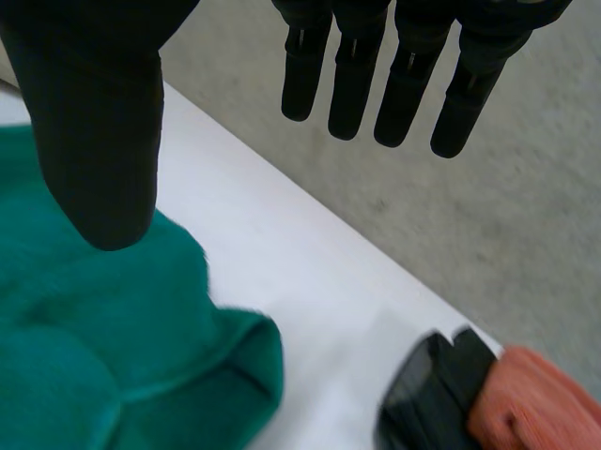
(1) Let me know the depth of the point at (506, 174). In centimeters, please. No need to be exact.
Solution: 58 cm
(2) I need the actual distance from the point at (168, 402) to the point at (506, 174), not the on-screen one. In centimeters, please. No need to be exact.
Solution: 56 cm
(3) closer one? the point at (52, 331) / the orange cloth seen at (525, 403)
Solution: The point at (52, 331)
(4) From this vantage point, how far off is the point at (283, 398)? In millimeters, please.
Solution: 325 mm
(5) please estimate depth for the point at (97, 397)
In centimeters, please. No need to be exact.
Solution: 24 cm
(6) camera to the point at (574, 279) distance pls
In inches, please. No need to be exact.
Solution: 23 in
